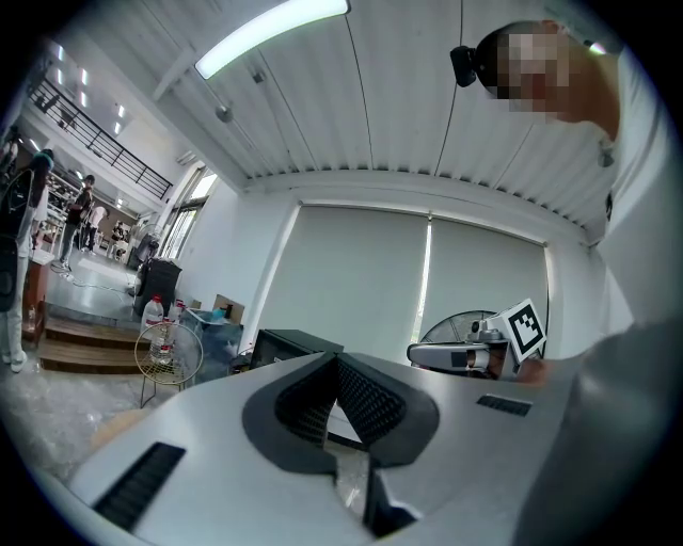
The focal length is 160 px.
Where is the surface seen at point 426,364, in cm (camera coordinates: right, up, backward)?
(11.1, -11.8, -17.4)

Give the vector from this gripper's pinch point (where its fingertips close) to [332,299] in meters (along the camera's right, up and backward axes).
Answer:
(-0.083, -0.239, -1.596)

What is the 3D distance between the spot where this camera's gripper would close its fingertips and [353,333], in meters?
1.559

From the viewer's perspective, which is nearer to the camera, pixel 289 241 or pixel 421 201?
pixel 421 201

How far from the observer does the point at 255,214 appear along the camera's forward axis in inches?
83.72

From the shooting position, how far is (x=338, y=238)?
6.234 ft

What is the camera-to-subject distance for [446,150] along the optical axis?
3.823ft

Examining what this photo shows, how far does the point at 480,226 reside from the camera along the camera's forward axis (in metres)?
1.486

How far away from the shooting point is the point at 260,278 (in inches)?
70.45

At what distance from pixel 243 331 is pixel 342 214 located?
6.051ft

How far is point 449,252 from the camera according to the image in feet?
5.027

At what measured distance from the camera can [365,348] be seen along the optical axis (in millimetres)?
1489

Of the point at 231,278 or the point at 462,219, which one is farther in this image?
the point at 231,278

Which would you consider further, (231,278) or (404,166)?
(231,278)

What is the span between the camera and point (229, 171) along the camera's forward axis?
77.82 inches

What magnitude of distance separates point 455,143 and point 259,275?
2.475 m

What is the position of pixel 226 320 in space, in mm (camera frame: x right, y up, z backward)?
(-1299, -562, -1594)

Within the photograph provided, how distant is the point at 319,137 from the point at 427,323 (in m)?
2.219

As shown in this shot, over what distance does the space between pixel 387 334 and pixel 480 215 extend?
165.5cm

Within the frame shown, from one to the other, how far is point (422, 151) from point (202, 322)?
2656mm

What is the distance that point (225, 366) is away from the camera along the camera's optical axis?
1.373 meters

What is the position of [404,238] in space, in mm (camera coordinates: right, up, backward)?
(736, 379, -1710)

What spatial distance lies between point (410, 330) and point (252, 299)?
1740 mm

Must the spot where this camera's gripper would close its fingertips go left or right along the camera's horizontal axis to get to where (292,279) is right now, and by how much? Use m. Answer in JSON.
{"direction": "left", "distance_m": 0.566}

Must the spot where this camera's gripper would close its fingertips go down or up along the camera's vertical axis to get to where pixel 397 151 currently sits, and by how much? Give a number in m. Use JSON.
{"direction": "up", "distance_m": 1.300}
